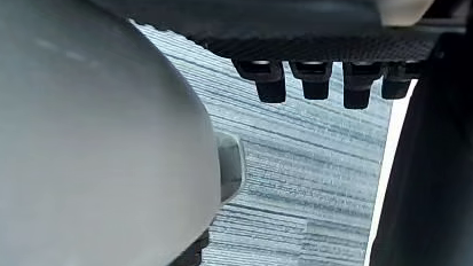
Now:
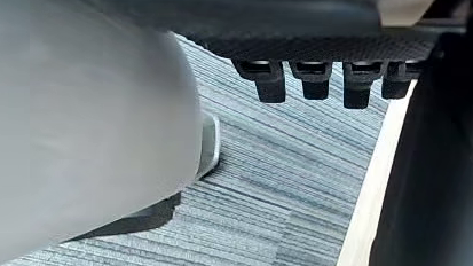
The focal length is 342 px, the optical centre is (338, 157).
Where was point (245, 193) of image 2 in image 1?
[256, 207]
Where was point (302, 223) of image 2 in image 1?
[321, 230]
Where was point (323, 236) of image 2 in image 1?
[345, 242]
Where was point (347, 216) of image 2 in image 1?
[368, 216]
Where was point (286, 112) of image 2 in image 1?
[288, 115]
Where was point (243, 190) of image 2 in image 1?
[253, 205]
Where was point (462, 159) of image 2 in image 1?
on the gripper
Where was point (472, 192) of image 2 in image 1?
on the gripper
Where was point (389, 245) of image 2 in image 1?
on the gripper
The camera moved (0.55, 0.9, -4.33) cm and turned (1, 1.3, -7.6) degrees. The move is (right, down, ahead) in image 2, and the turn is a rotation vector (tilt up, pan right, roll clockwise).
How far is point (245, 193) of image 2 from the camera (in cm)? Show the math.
Match in image 1: (256, 207)
Lens distortion: small
With the camera's turn undone = (256, 207) rotated by (-1, -1.3, 7.6) degrees = (241, 202)
Parallax in y = 202 - 193 = 9 px, too small to triangulate
Depth ≈ 55.9 cm
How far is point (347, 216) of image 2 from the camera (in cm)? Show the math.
Match in image 1: (368, 216)
Lens distortion: small
With the camera's turn undone = (368, 216) rotated by (-1, -1.3, 7.6) degrees = (352, 225)
Parallax in y = 225 - 216 = 9 px, too small to triangulate
Depth ≈ 64.4 cm
